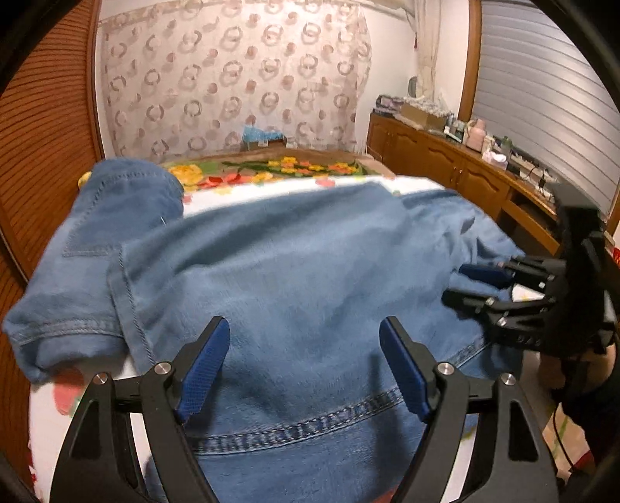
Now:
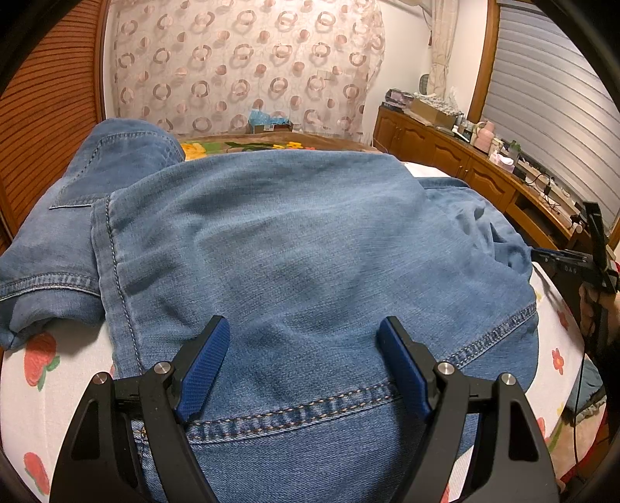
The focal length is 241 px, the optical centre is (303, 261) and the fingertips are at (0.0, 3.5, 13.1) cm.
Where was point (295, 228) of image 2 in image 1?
[286, 267]
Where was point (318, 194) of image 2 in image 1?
[307, 233]
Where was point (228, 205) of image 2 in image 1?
[227, 252]
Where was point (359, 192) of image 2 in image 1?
[345, 225]
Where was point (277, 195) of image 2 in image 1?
[270, 240]
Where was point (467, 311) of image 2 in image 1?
[443, 331]
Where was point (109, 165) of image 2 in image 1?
[113, 207]
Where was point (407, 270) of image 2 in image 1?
[389, 297]
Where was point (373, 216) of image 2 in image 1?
[357, 249]
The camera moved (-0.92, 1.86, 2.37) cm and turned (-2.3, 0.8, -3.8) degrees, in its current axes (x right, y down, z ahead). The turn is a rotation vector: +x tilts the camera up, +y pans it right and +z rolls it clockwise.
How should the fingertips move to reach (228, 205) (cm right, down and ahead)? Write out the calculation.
In image 1: (227, 252)
Lens distortion: too large to triangulate
Depth ≈ 14.0 cm
Right of the camera ≈ -4.6 cm
Down from the camera ≈ -3.5 cm
From the fingertips = (right, down, depth) - fingertips = (-4.6, -3.5, 14.0) - (0.0, 3.5, 13.1) = (-4.6, -7.0, 0.9) cm
Between the fingers? no
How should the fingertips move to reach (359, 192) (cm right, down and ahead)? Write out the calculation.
In image 1: (345, 225)
Lens distortion: too large to triangulate
Depth ≈ 18.0 cm
Right of the camera ≈ 4.4 cm
Down from the camera ≈ -5.5 cm
From the fingertips = (right, down, depth) - fingertips = (4.4, -5.5, 18.0) - (0.0, 3.5, 13.1) = (4.4, -9.0, 4.9) cm
Between the fingers? no
